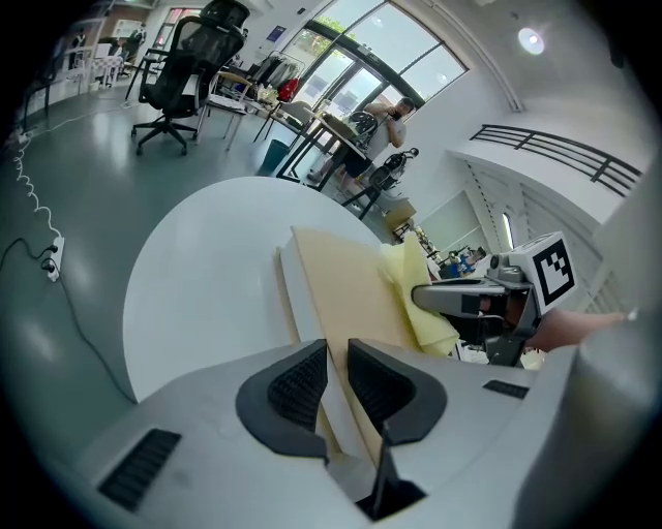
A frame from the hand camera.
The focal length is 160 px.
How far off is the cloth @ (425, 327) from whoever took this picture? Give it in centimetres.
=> 16.6 centimetres.
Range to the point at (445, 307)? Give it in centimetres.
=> 14.7 centimetres.
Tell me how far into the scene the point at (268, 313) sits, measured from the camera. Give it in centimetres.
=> 13.5 centimetres.
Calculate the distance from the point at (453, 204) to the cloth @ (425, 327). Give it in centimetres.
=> 510.8 centimetres.
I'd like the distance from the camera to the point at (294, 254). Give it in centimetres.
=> 14.7 centimetres.
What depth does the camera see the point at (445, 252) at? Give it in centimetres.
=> 461.6 centimetres.
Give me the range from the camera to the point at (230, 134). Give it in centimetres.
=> 134.6 centimetres.
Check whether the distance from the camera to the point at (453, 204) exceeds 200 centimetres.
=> Yep.
